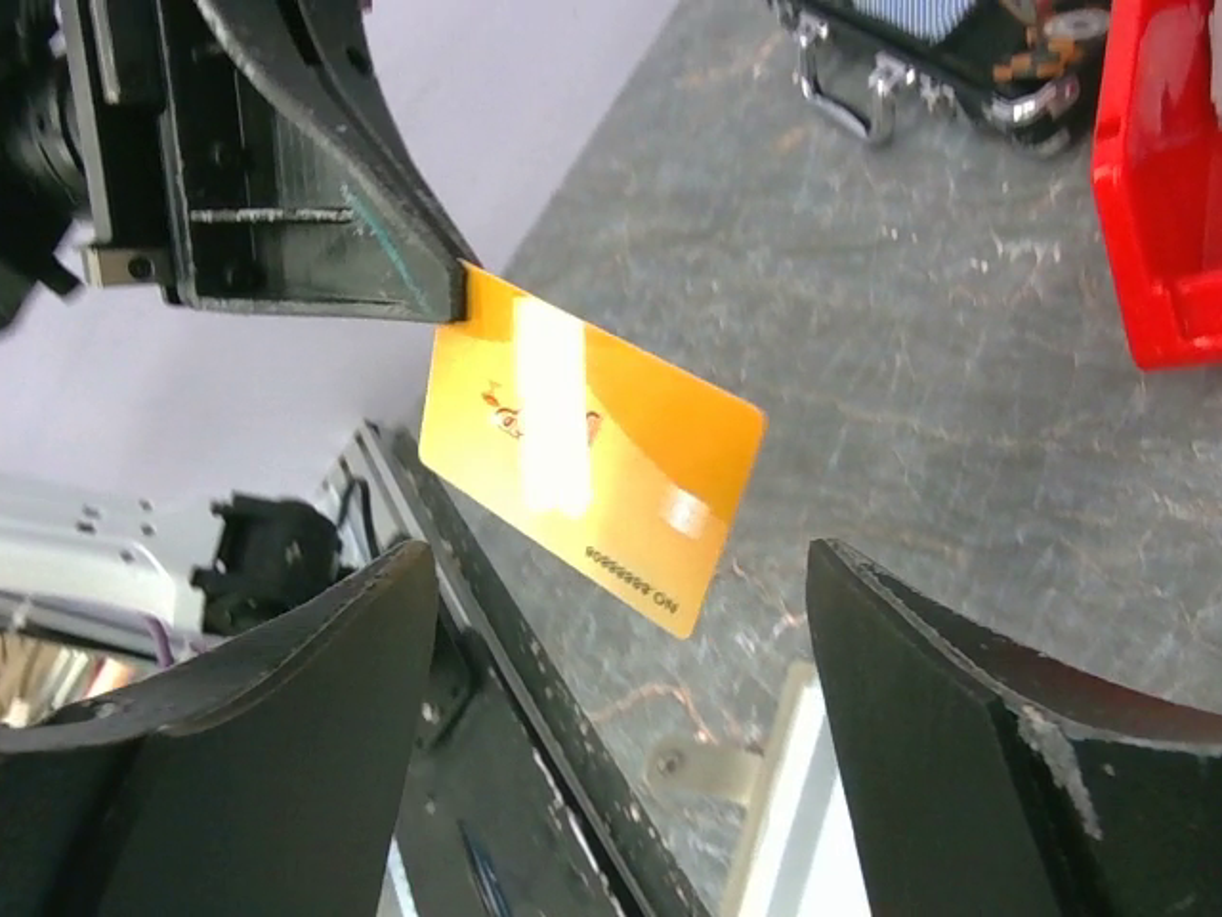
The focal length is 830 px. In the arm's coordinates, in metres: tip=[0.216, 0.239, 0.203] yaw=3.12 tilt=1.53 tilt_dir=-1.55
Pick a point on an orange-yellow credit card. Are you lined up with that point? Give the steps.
Orange-yellow credit card: pixel (594, 444)
Where the gripper would land if lowered straight down: (695, 595)
Offset right in the image ≈ -0.008 m
Offset up in the image ≈ 0.030 m
Image right, in the arm's axes = (cos(yaw), sin(yaw)) = (cos(3.12), sin(3.12)) = (-1.000, 0.022)
Image up, in the arm's axes = (-sin(yaw), cos(yaw)) = (-0.022, -1.000)
Move = offset right × image right + offset up × image up = -0.008 × (-1.000, 0.022) + 0.030 × (-0.022, -1.000) = (0.007, -0.030) m
Goal = tip + move = (0.216, 0.239) + (0.007, -0.030) = (0.223, 0.209) m
Length of the move = √(0.007² + (-0.030)²) = 0.031 m
Lined up (within 0.02 m)? 0.031 ≥ 0.02, so no
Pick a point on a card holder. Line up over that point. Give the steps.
Card holder: pixel (999, 58)
Where the gripper would land if lowered straight down: (695, 595)
Offset right in the image ≈ 0.082 m
Offset up in the image ≈ 0.289 m
Image right, in the arm's axes = (cos(yaw), sin(yaw)) = (cos(3.12), sin(3.12)) = (-1.000, 0.022)
Image up, in the arm's axes = (-sin(yaw), cos(yaw)) = (-0.022, -1.000)
Move = offset right × image right + offset up × image up = 0.082 × (-1.000, 0.022) + 0.289 × (-0.022, -1.000) = (-0.088, -0.287) m
Goal = tip + move = (0.216, 0.239) + (-0.088, -0.287) = (0.128, -0.048) m
Length of the move = √((-0.088)² + (-0.287)²) = 0.300 m
Already lined up (within 0.02 m)? 0.300 ≥ 0.02, so no
